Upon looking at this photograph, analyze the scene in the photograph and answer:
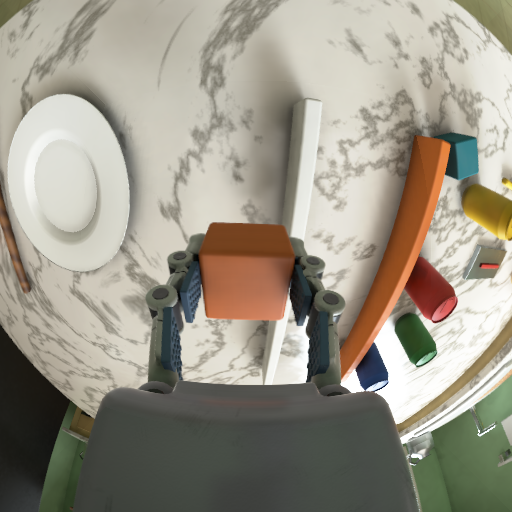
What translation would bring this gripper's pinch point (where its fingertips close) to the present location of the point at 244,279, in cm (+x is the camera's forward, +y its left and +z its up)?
(-2.1, 0.0, -0.8)

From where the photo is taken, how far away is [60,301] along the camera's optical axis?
1.107 feet

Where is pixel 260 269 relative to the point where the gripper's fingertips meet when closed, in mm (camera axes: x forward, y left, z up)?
(-24, -8, -3)

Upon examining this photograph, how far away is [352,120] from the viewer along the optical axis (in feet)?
0.66

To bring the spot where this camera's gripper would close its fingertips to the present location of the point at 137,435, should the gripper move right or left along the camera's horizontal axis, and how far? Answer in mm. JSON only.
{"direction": "left", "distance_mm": 19}

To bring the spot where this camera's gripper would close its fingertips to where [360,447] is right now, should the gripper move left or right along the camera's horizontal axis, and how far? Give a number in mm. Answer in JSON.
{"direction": "right", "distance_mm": 29}

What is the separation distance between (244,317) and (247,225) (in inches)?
2.25

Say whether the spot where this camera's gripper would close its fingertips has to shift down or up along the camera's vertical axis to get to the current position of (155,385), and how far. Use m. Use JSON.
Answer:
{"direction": "down", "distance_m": 0.035}

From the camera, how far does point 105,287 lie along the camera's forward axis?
1.035ft

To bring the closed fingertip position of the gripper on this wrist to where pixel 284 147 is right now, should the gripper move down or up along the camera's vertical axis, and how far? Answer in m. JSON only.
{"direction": "up", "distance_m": 0.121}

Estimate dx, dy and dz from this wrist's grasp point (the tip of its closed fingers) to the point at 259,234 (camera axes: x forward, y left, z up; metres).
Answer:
(-0.011, -0.008, 0.017)

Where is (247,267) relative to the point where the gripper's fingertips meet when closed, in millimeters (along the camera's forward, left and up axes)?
(-25, -2, -1)

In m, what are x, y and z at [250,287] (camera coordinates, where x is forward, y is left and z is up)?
(0.121, 0.003, -0.017)

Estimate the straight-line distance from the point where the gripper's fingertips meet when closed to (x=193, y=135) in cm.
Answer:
16.3

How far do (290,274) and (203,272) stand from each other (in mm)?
46

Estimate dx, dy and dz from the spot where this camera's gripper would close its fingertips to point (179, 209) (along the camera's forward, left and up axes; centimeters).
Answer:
(11.4, 8.6, 6.0)

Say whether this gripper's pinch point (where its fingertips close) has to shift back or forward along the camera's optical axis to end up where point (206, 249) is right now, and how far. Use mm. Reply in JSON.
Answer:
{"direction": "back", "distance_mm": 29}

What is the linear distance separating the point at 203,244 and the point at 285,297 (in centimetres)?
5.5

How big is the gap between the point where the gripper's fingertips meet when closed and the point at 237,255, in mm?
29

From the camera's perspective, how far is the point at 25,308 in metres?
0.36
